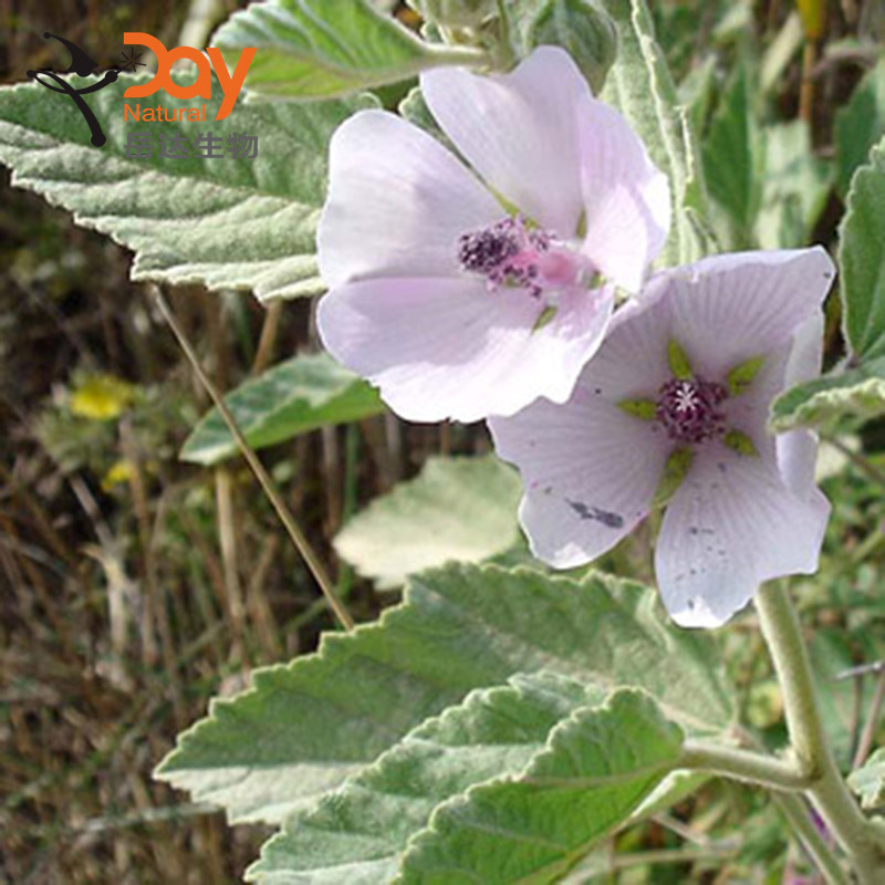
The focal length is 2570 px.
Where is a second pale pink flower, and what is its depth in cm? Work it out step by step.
Position in the image: (485, 240)
Edge pixels: (372, 379), (597, 101)
Apparent size = √((597 - 372)² + (379 - 101)²) = 358 px
Actual size ≈ 3.6 cm
Depth = focal length × actual size / apparent size = 2570 × 3.6 / 358 = 25.8 cm
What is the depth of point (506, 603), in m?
0.33
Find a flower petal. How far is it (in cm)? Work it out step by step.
Position in the image: (459, 344)
Edge pixels: (320, 333), (594, 351)
Apparent size = √((594 - 320)² + (351 - 333)²) = 275 px
Actual size ≈ 2.8 cm
Depth = focal length × actual size / apparent size = 2570 × 2.8 / 275 = 26.2 cm
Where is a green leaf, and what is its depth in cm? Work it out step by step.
Position in the image: (437, 676)
Edge pixels: (163, 764), (711, 636)
Apparent size = √((711 - 163)² + (764 - 636)²) = 563 px
Actual size ≈ 7.2 cm
Depth = focal length × actual size / apparent size = 2570 × 7.2 / 563 = 32.9 cm
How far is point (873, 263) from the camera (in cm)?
26.4
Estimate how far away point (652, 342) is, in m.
0.27
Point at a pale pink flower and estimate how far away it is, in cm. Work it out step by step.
Position in the image: (686, 434)
Edge pixels: (583, 563), (782, 251)
Apparent size = √((782 - 583)² + (563 - 251)²) = 370 px
Actual size ≈ 3.8 cm
Depth = focal length × actual size / apparent size = 2570 × 3.8 / 370 = 26.4 cm
